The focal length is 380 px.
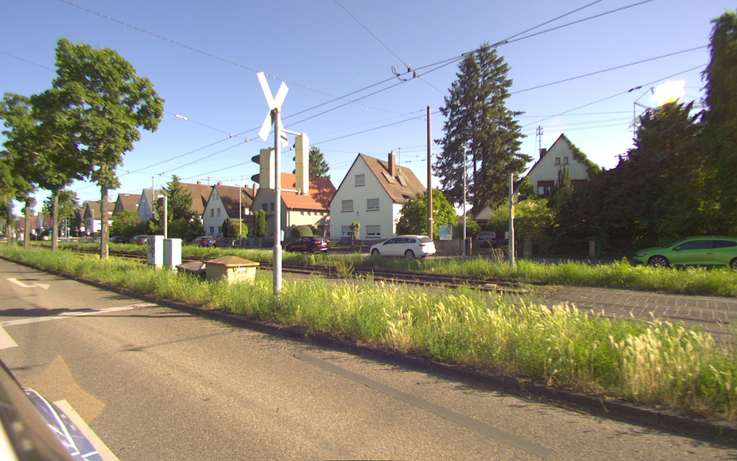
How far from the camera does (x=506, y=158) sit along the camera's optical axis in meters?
52.7

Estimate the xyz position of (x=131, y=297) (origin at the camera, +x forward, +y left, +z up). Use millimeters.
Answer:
(9674, 5831, -1686)

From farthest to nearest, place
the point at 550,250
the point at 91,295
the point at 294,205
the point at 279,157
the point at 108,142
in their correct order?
the point at 294,205 → the point at 550,250 → the point at 108,142 → the point at 91,295 → the point at 279,157

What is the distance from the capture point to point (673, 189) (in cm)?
1943

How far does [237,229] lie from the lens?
151 ft

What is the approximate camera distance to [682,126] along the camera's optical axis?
19984mm

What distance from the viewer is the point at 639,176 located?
20.1 m

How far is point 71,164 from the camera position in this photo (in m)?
16.1

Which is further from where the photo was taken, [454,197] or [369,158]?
[454,197]

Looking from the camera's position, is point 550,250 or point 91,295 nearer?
point 91,295

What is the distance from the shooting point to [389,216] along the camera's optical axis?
3892 centimetres

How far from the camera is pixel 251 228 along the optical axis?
51.4m

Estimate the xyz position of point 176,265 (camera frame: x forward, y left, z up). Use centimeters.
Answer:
(1248, 608, -114)

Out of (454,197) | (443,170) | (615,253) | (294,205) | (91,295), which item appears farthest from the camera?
(454,197)

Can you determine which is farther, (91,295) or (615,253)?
(615,253)

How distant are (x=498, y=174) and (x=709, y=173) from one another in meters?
31.5

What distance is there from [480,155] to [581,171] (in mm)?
20124

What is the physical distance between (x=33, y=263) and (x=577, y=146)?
39.6 meters

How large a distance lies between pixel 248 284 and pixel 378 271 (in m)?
7.81

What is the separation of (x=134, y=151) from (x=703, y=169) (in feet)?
93.7

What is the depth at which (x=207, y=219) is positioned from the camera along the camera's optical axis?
62872 mm

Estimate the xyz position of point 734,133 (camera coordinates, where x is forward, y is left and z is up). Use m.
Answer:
(18.61, -18.09, 4.49)

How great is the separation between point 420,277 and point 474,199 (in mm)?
46356
